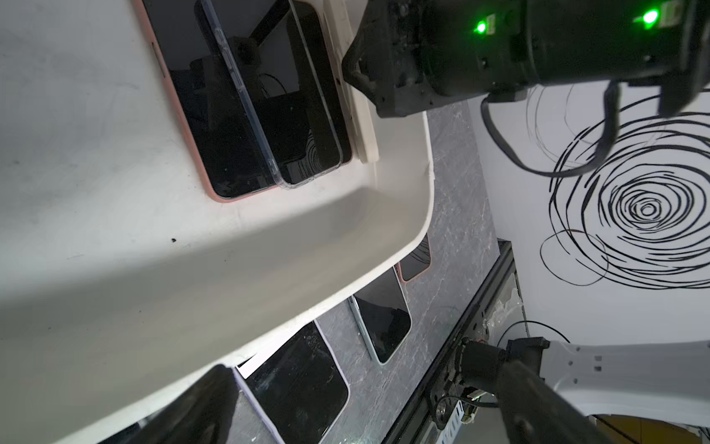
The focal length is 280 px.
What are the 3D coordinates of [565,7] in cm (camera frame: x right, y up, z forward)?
(8.0, 7.6, 10.1)

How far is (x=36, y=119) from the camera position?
0.522 ft

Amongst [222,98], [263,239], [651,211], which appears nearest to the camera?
[222,98]

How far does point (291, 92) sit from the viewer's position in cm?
25.0

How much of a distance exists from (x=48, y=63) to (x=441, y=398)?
493 mm

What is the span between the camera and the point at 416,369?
38.6 centimetres

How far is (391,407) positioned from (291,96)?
0.348 meters

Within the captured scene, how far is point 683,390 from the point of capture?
0.232 m

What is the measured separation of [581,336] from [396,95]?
2.420ft

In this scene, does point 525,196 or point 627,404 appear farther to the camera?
point 525,196

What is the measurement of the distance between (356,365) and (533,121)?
0.521m

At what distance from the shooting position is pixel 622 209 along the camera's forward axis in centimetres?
48.6

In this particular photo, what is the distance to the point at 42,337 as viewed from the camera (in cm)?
15.8

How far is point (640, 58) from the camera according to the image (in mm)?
95

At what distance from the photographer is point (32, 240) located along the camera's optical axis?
0.517ft

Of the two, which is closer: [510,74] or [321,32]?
[510,74]

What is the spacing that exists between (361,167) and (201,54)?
0.558ft

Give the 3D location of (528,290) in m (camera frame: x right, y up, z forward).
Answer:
(0.415, -0.153, 0.659)

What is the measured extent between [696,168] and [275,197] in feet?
2.022

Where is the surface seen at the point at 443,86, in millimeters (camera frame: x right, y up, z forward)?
(52, 74, 160)

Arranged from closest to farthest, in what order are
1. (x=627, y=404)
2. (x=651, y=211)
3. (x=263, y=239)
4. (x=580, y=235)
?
(x=263, y=239) → (x=627, y=404) → (x=651, y=211) → (x=580, y=235)

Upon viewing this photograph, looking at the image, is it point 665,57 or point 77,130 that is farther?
point 77,130

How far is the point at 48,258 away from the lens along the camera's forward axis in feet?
0.527
